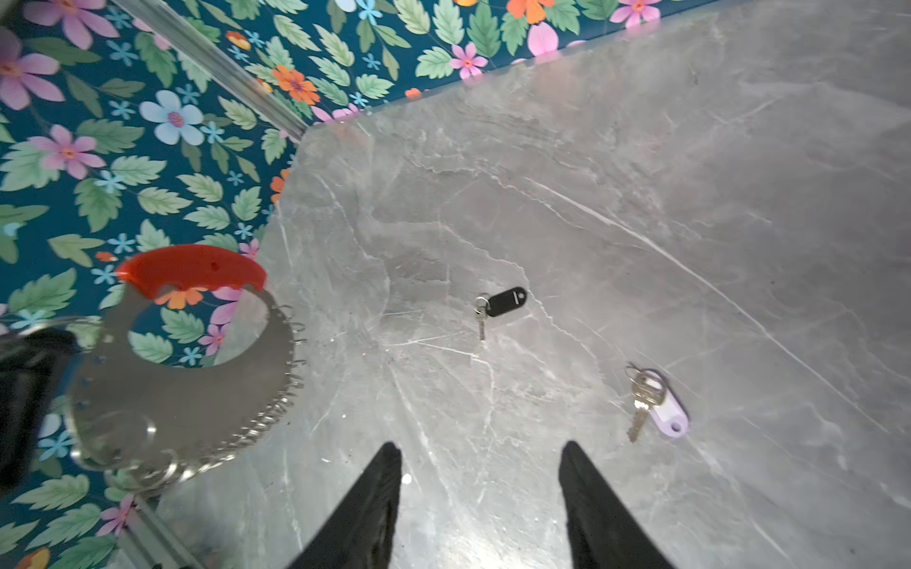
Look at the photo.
The gap from the gripper tips to the purple key at (646, 399) is around 220 mm.
The distance separating the black key at (498, 303) from the fingertips is 260 mm.
